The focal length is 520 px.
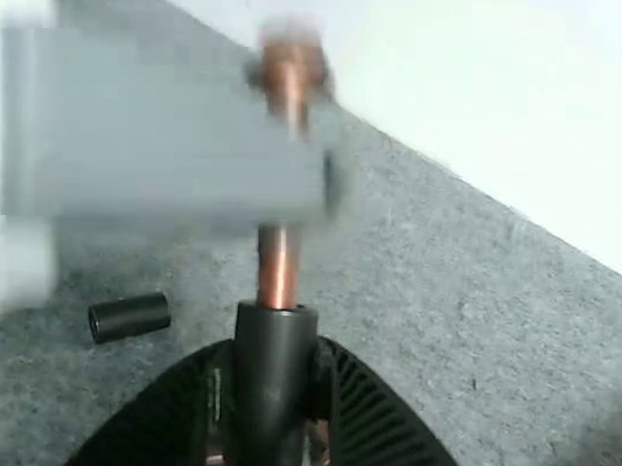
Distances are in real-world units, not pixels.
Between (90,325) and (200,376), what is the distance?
0.487 feet

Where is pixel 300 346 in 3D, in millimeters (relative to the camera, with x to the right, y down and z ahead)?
(-2, 26, 120)

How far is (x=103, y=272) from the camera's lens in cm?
26.2

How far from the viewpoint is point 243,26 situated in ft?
1.79

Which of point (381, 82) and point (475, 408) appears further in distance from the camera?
point (381, 82)

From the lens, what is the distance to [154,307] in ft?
0.79

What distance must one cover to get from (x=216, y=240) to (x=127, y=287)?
0.210 feet

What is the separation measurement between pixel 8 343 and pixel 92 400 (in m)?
0.04

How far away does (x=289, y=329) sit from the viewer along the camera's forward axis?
119mm

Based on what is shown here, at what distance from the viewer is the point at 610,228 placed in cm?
41.2

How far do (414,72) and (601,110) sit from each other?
0.15 m

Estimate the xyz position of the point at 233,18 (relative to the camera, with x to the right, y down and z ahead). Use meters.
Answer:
(-0.079, -0.221, 0.551)

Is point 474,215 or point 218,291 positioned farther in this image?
point 474,215

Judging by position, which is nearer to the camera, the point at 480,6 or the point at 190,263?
the point at 190,263

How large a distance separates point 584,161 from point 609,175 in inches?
0.81

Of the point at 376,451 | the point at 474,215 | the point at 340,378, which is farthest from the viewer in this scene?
the point at 474,215

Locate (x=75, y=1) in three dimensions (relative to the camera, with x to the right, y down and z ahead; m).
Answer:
(-0.228, -0.223, 0.515)

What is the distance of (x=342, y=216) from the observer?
0.36 metres

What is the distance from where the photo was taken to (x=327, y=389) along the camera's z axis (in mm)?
115

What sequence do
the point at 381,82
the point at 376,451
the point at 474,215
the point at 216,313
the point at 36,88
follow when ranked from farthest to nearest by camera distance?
the point at 381,82, the point at 474,215, the point at 216,313, the point at 376,451, the point at 36,88

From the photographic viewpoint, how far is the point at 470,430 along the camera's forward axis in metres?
0.25

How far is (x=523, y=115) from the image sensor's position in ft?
1.38

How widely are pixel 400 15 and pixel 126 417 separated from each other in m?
0.43
